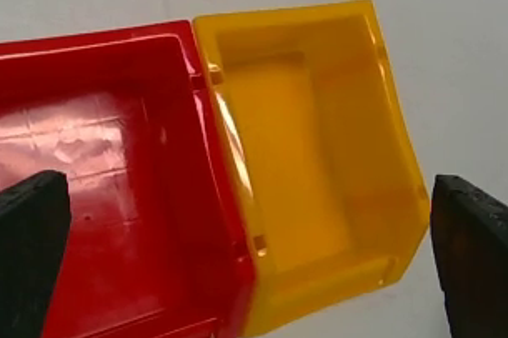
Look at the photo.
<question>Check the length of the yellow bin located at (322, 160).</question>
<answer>approximately 7.0 in</answer>
